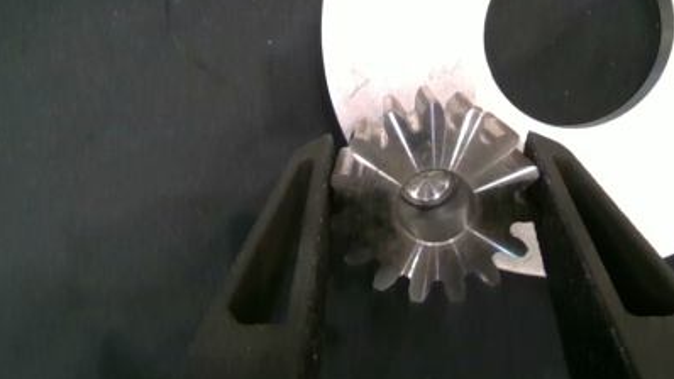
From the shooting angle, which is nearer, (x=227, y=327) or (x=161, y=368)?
(x=227, y=327)

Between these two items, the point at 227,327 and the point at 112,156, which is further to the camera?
the point at 112,156

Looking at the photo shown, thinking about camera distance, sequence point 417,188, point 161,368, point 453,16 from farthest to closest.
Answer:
point 161,368, point 453,16, point 417,188

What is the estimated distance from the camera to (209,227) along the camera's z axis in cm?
16.9

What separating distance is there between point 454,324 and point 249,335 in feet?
0.347

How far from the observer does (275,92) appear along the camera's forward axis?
157 millimetres

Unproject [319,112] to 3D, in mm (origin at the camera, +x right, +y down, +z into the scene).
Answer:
(-5, -22, 156)

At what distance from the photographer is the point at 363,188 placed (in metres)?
0.110

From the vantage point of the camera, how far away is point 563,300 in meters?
0.092

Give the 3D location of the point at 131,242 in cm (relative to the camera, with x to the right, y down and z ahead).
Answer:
(-6.2, 1.6, 17.4)

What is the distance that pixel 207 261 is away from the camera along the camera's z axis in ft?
0.565

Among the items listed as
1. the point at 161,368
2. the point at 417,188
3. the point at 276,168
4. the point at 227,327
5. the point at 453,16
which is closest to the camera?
the point at 227,327

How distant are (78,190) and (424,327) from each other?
0.369ft

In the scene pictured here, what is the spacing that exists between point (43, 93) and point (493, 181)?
13.3 centimetres

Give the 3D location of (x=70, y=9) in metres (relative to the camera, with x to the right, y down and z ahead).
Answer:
(-0.075, -0.051, 0.159)

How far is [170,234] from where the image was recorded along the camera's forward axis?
17.2cm

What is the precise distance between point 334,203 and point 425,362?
0.269ft

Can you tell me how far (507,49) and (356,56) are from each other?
4.2cm

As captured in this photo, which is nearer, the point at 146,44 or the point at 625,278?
the point at 625,278

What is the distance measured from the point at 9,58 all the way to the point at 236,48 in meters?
0.067

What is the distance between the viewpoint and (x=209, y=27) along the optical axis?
155 mm

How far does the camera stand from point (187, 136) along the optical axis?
0.163 m

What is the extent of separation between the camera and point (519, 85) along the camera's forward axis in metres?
0.148
